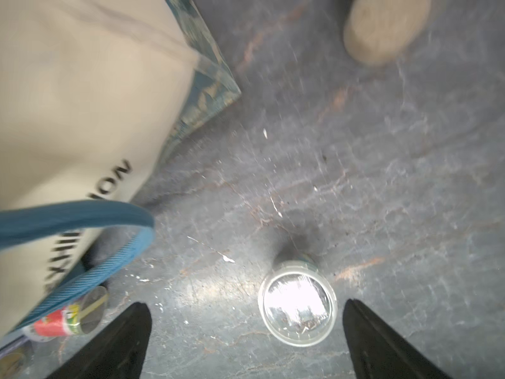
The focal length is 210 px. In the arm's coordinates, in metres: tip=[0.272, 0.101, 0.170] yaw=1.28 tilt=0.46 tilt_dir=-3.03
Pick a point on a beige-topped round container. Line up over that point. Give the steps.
Beige-topped round container: pixel (383, 30)
Going straight down, the gripper lands at: (274, 229)
Gap right in the image ≈ 0.097 m
Gap up in the image ≈ 0.179 m
Image right, in the arm's axes = (cos(yaw), sin(yaw)) = (cos(1.28), sin(1.28)) = (0.287, 0.958)
Image up, in the arm's axes = (-sin(yaw), cos(yaw)) = (-0.958, 0.287)
Move = gap right × image right + gap up × image up = 0.097 × (0.287, 0.958) + 0.179 × (-0.958, 0.287) = (-0.144, 0.144) m
Target = tip + move = (0.272, 0.101) + (-0.144, 0.144) = (0.128, 0.245) m
Length of the move = √((-0.144)² + 0.144²) = 0.204 m
Lined up to begin with (within 0.02 m)? 0.204 ≥ 0.02, so no
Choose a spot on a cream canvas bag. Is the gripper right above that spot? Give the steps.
Cream canvas bag: pixel (47, 99)
Going straight down, the gripper lands at: (274, 229)
Gap right in the image ≈ -0.093 m
Gap up in the image ≈ 0.088 m
Image right, in the arm's axes = (cos(yaw), sin(yaw)) = (cos(1.28), sin(1.28)) = (0.287, 0.958)
Image up, in the arm's axes = (-sin(yaw), cos(yaw)) = (-0.958, 0.287)
Move = gap right × image right + gap up × image up = -0.093 × (0.287, 0.958) + 0.088 × (-0.958, 0.287) = (-0.111, -0.064) m
Target = tip + move = (0.272, 0.101) + (-0.111, -0.064) = (0.161, 0.037) m
Length of the move = √((-0.111)² + (-0.064)²) = 0.128 m
Lined up (within 0.02 m)? 0.128 ≥ 0.02, so no
